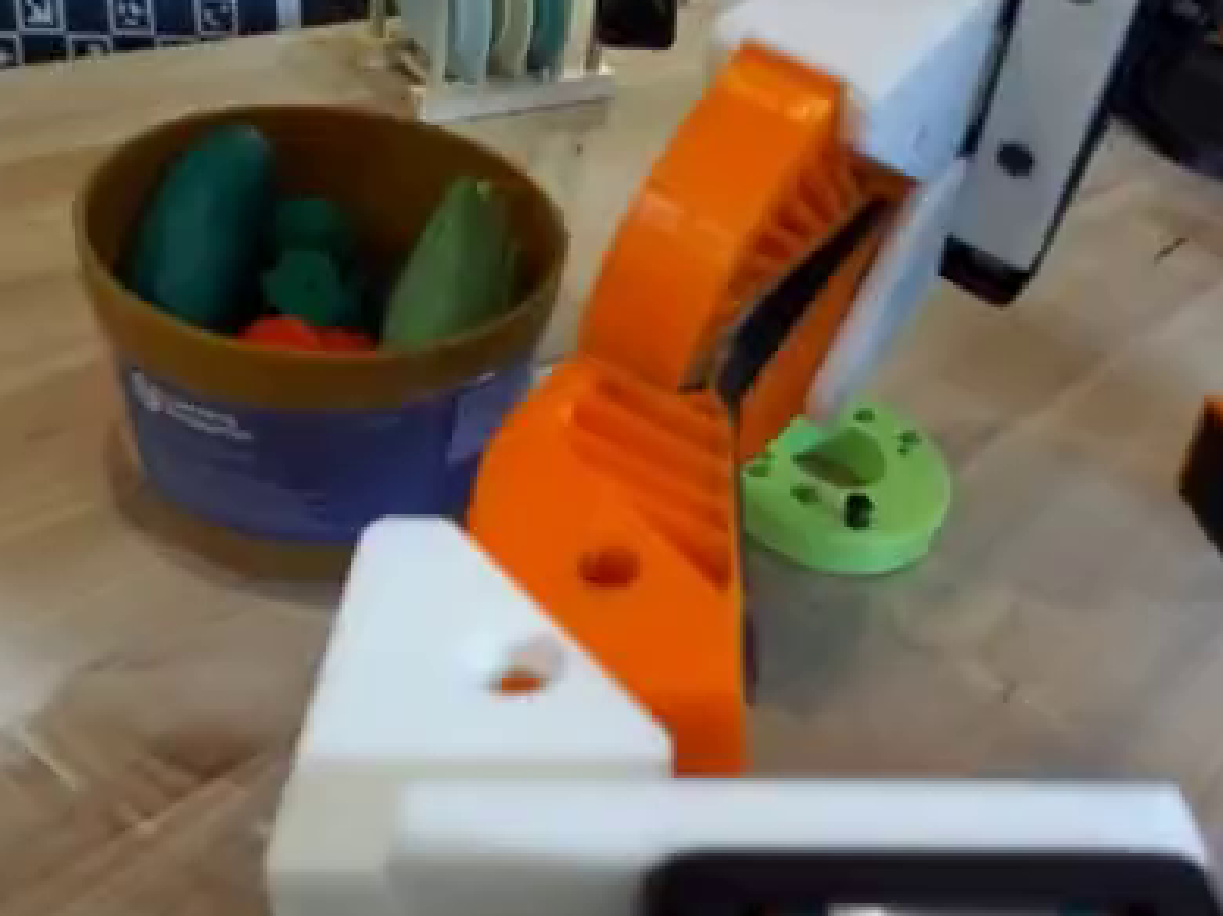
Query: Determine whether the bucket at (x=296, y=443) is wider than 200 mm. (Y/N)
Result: N
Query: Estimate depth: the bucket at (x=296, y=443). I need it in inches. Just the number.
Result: 11.6
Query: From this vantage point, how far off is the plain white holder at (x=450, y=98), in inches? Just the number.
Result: 23.7
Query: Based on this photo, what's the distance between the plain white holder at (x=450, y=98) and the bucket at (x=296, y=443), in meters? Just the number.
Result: 0.349
